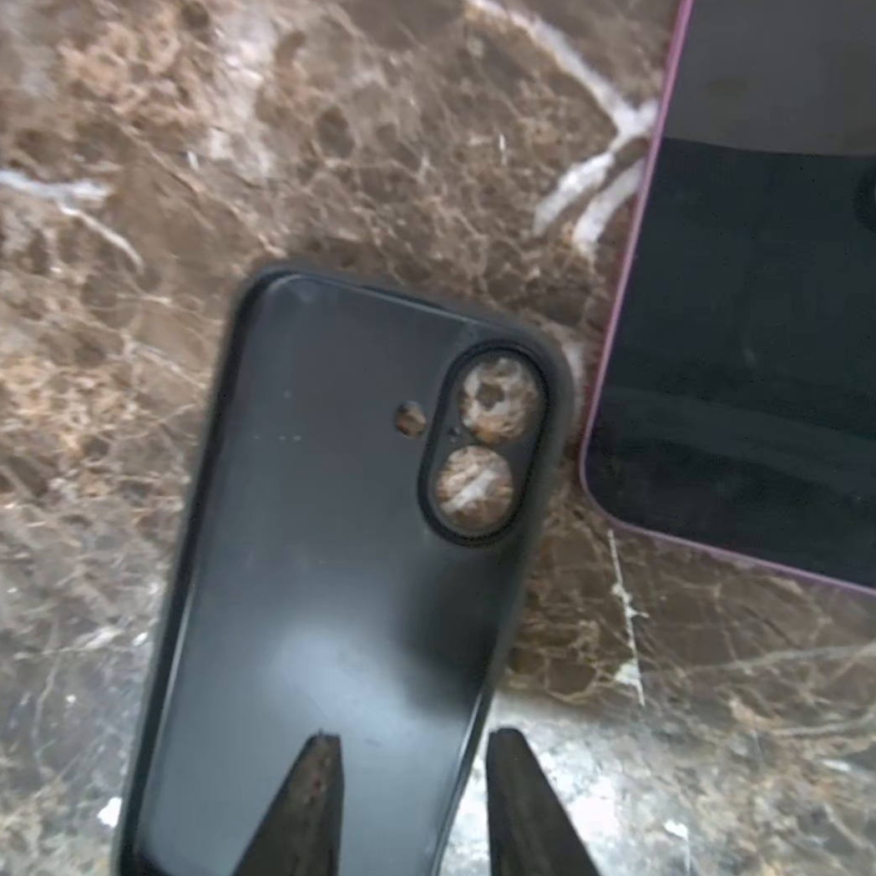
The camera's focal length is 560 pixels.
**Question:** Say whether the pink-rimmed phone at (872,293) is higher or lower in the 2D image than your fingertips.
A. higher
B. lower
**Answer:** A

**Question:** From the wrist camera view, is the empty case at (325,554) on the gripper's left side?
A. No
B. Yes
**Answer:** B

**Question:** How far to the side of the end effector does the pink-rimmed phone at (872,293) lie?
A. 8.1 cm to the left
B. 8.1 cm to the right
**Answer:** B

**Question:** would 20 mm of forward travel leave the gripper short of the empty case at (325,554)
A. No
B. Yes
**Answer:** B

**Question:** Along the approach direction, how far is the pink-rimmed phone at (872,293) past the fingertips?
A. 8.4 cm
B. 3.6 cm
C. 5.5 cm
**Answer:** B

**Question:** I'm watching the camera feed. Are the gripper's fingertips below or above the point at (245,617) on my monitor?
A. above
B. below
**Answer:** B

